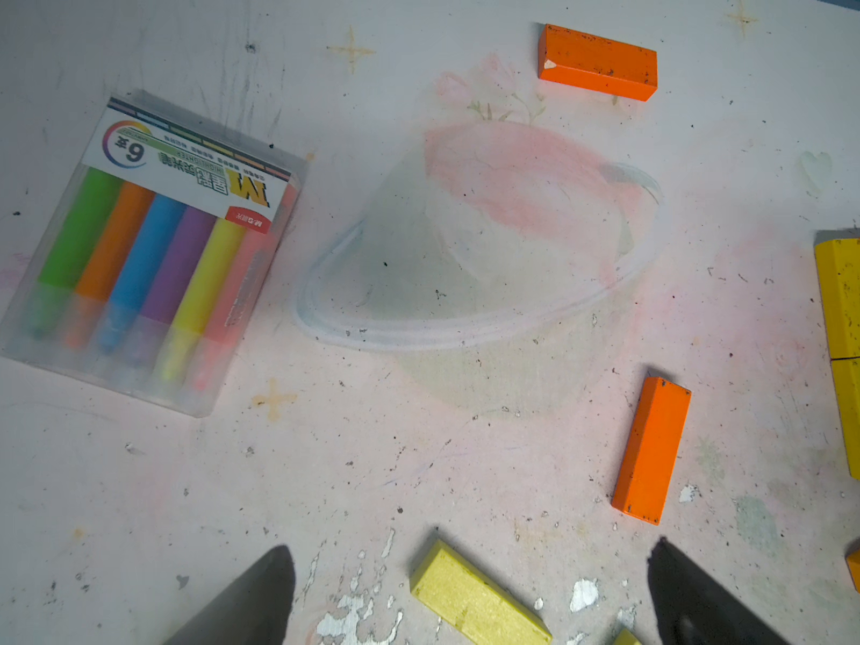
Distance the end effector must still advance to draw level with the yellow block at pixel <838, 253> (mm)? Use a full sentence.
Along where the gripper points, the separation between its tips and the yellow block at pixel <838, 253> is 223 millimetres.
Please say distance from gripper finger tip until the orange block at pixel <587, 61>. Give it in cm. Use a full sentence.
The straight-line distance between the gripper tips and the orange block at pixel <587, 61> is 30.0 centimetres.
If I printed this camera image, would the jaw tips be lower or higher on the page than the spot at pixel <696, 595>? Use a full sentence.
The jaw tips are higher in the camera image.
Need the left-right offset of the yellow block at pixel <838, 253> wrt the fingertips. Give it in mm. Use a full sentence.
With respect to the gripper tips, the lateral displacement of the yellow block at pixel <838, 253> is 291 millimetres right.
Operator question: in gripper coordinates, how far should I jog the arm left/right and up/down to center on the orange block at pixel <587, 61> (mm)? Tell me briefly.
Go 83 millimetres right and 138 millimetres up.
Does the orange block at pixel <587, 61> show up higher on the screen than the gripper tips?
Yes.
